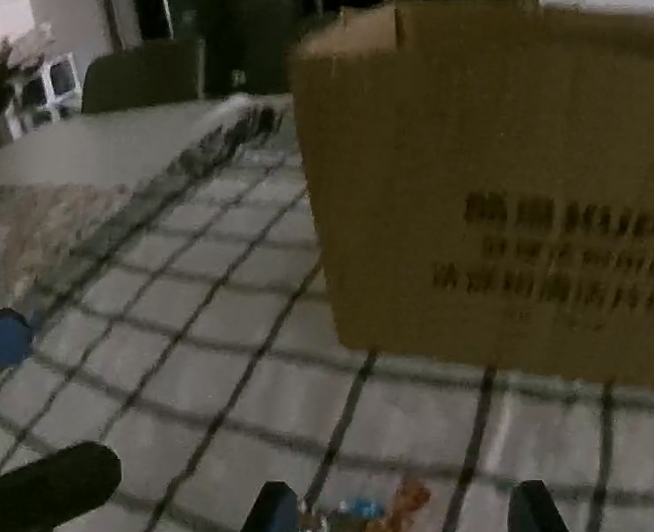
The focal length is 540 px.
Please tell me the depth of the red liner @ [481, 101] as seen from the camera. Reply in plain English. The camera can't see the red liner from here.
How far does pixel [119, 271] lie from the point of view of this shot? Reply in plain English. Looks like 39.8 cm.
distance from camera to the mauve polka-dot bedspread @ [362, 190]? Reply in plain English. No mauve polka-dot bedspread in view, so I can't say.
